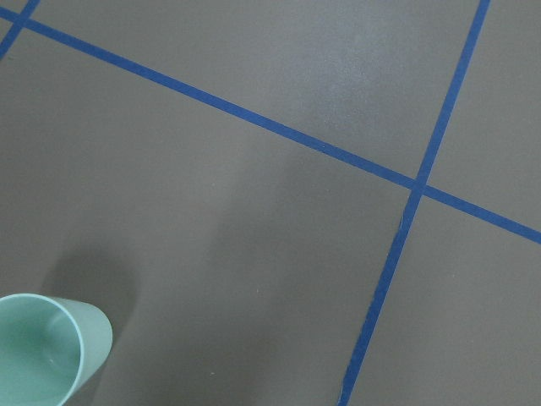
The depth of the surface at (x=97, y=171) is 344 millimetres.
Along the optical axis, the surface at (x=323, y=26) is offset behind the surface at (x=13, y=364) by 105 millimetres.
Looking through the camera, the surface at (x=2, y=291) is about 321 millimetres away.
